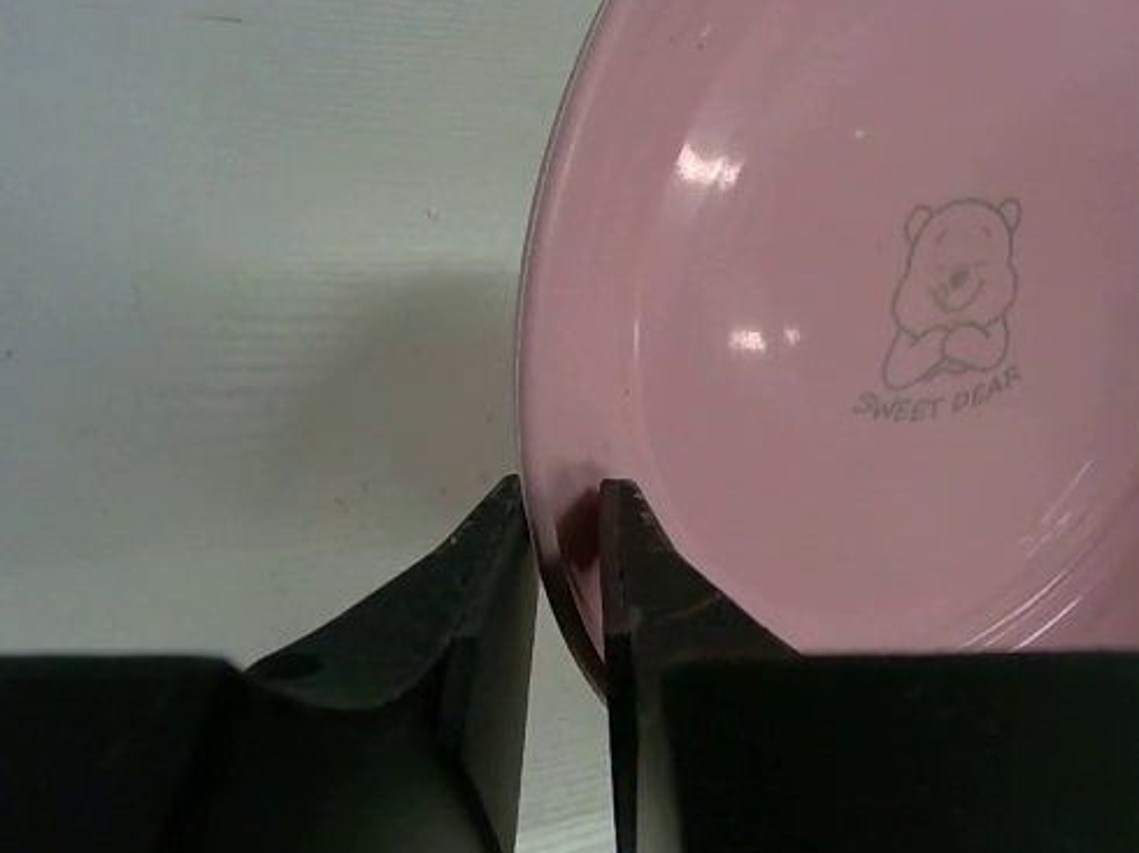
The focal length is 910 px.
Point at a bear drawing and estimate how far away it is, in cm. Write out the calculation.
Pixel: (954, 284)
Edges: (942, 377), (968, 198)
Apparent size = sqrt((968 - 942)^2 + (377 - 198)^2) = 181 px
True size ≈ 3.6 cm
Depth = focal length * true size / apparent size = 910 * 3.6 / 181 = 18.1 cm
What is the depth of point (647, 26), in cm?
12.6
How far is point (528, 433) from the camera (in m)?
0.125
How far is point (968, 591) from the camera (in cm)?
20.6
